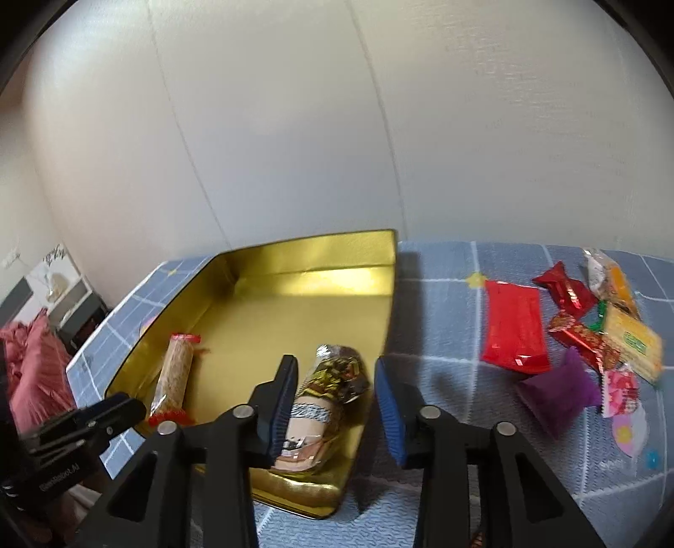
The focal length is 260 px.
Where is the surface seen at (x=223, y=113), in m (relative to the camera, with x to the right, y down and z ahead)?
(-0.197, -0.322, 0.345)

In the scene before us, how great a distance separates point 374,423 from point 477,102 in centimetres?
37.1

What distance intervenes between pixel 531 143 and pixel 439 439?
14.45 inches

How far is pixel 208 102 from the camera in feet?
1.095

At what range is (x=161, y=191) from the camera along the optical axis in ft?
1.711

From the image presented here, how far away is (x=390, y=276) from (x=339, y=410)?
0.602ft

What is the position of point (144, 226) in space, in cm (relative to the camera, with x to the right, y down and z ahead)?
(-62.0, -22.1, 65.4)

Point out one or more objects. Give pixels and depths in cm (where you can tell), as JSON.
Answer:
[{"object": "brown sesame packet", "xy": [324, 401], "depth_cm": 15.1}, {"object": "purple packet", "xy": [556, 392]}, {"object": "yellow cracker pack", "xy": [632, 342]}, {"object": "flat red packet", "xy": [514, 333], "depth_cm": 17.0}, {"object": "gold tin", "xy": [295, 253], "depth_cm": 34.1}]

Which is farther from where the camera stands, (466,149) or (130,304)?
(130,304)

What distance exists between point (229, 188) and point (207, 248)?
0.676ft

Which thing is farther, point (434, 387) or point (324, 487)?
point (434, 387)

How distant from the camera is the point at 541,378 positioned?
13.1 cm

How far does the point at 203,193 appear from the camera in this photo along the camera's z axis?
1.584 ft

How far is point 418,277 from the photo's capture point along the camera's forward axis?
0.928ft

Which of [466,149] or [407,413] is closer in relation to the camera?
[407,413]

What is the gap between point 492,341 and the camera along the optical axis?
17.5cm

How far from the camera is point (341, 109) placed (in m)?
0.295

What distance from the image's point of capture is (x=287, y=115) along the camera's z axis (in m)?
0.323
